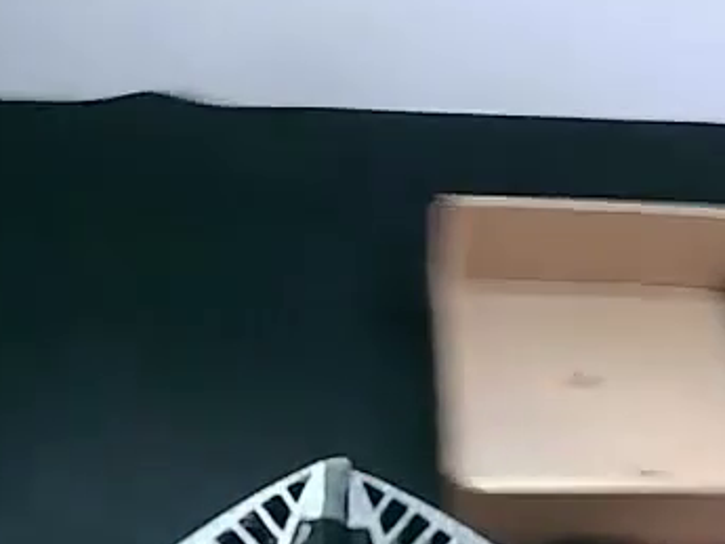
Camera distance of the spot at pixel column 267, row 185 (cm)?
Estimated at 45.3 cm.
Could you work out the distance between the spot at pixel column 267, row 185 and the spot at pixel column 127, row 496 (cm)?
Close to 18.1 cm.
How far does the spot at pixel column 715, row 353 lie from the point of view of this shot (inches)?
Its depth is about 15.5 in.
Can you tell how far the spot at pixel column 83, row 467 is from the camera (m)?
Estimated at 0.324 m.
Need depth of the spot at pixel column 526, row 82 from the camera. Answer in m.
0.512 m.
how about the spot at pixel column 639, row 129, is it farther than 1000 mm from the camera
no
